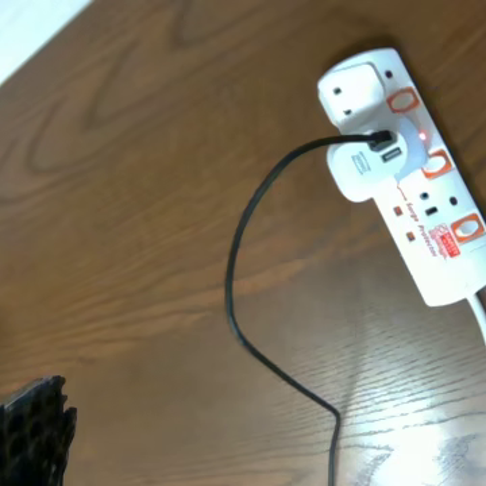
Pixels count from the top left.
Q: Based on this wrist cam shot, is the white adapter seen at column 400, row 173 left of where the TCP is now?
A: No
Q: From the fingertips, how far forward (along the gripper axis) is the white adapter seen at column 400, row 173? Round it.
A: 23cm
